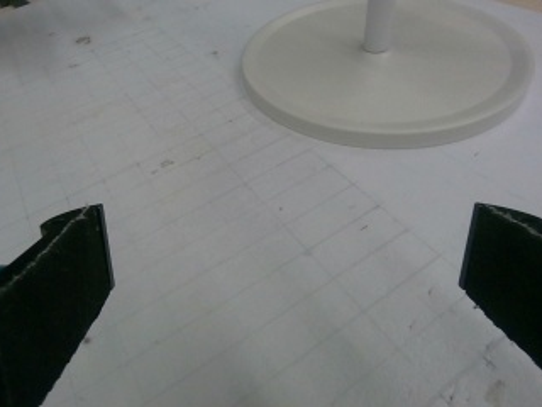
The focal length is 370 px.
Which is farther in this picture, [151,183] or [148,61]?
[148,61]

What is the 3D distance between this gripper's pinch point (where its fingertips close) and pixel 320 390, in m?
0.073

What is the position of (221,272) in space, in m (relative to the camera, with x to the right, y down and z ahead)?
(-0.025, 0.033, 0.179)

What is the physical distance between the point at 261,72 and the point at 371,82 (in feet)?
0.265

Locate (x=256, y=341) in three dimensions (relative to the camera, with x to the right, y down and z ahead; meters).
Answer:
(-0.006, 0.058, 0.155)

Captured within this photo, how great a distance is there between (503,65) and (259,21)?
219mm

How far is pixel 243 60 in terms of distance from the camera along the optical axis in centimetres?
29.4

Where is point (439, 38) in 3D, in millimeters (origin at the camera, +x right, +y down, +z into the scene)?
(129, -127, 291)

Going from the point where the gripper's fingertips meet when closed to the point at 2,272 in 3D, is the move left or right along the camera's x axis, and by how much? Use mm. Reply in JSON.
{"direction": "left", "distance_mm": 46}

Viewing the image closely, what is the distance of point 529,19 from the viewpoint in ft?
1.059

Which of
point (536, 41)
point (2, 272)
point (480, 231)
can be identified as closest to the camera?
point (2, 272)

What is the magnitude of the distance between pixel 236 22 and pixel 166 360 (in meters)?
0.331

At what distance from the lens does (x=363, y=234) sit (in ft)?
0.617

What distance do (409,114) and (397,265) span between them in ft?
0.342

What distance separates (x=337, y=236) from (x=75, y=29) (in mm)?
389

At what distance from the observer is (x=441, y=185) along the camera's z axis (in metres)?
0.206

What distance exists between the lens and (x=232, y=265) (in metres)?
0.181

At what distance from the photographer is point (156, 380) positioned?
14.6 cm

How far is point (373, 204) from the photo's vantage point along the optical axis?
0.200 metres

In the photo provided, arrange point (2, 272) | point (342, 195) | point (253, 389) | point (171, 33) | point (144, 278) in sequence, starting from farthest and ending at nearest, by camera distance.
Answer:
point (171, 33)
point (342, 195)
point (144, 278)
point (253, 389)
point (2, 272)

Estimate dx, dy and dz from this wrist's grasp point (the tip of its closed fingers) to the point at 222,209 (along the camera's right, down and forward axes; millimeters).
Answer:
(-28, -3, 93)

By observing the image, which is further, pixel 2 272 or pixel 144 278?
pixel 144 278

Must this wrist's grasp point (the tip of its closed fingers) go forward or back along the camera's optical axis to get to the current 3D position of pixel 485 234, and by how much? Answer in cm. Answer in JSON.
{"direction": "back", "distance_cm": 2.3}

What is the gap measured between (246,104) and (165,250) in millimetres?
133

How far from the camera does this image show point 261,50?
30.2cm

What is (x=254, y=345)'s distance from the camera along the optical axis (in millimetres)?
154
